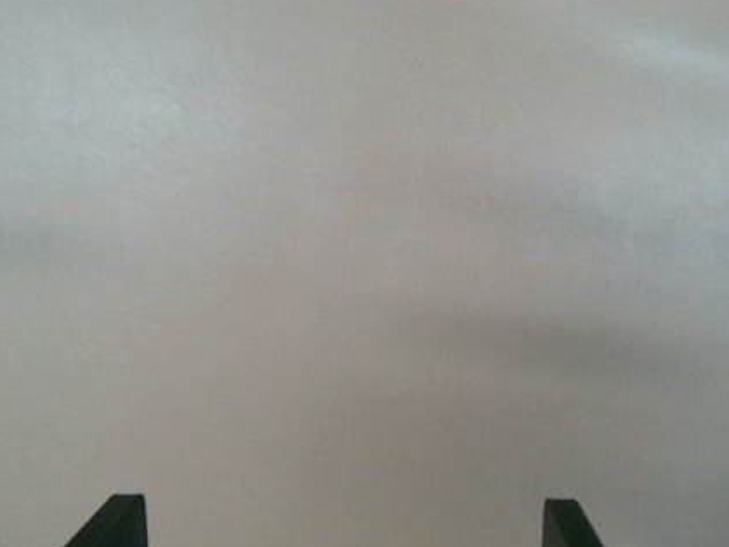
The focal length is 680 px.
how far is the spot at pixel [51, 30] from the spot at pixel [278, 395] in real life
1. 47.8 centimeters
2. 29.6 centimeters
-> 2
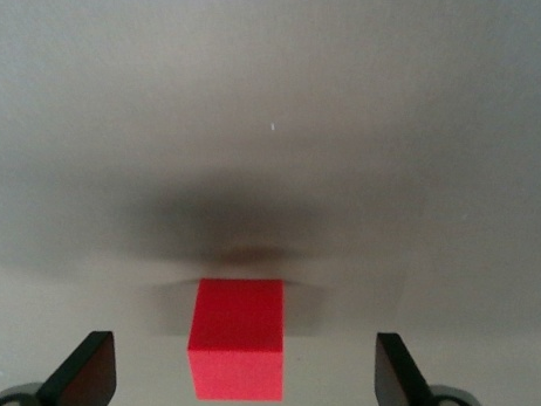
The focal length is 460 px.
how far is the spot at pixel [77, 359] from the spot at pixel [322, 94] in real life
1. 10.5 centimeters
2. 7.1 centimeters
3. 4.7 centimeters
-> 1
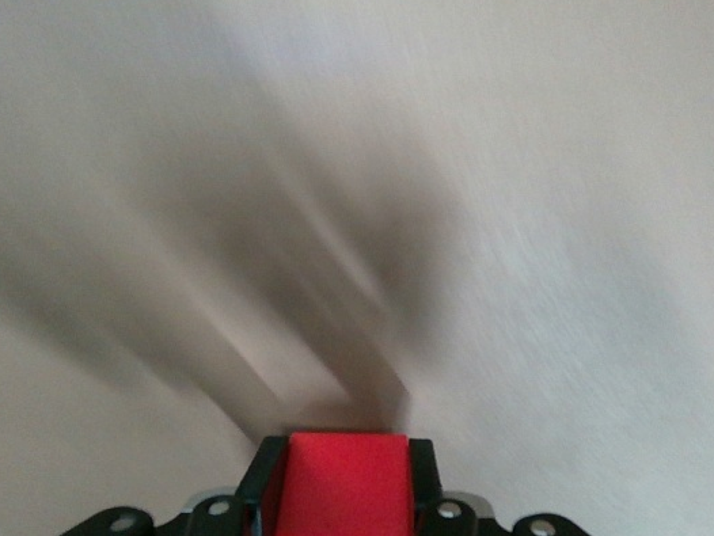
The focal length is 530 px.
how far is the spot at pixel [288, 470] from the spot at pixel [341, 168] in real life
1. 8.1 centimeters
2. 12.2 centimeters
3. 18.6 centimeters
-> 1
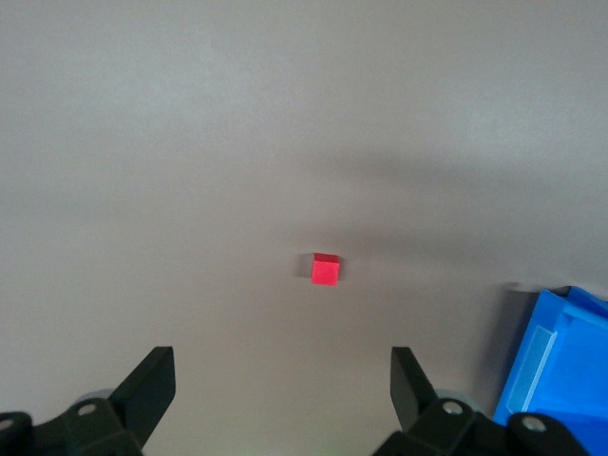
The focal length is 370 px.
how far is the spot at pixel [257, 382] from the spot at pixel [286, 16] in real life
1. 26.6 centimeters
2. 108.9 centimeters
3. 53.8 centimeters
4. 220.2 centimeters
-> 3
